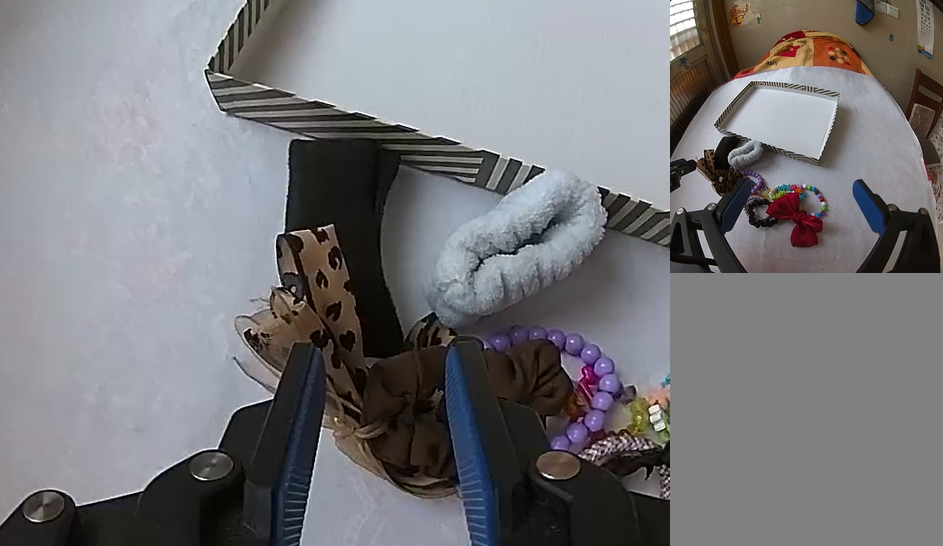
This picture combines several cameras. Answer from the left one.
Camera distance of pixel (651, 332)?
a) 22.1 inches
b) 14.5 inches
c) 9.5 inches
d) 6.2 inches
c) 9.5 inches

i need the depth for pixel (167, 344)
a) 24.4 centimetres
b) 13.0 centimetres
a) 24.4 centimetres

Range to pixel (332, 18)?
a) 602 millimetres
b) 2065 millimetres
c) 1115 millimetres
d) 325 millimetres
d) 325 millimetres

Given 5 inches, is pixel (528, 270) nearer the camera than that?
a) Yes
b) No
b) No

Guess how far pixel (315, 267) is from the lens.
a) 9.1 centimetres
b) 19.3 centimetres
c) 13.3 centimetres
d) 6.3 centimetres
b) 19.3 centimetres

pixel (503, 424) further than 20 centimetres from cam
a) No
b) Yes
a) No

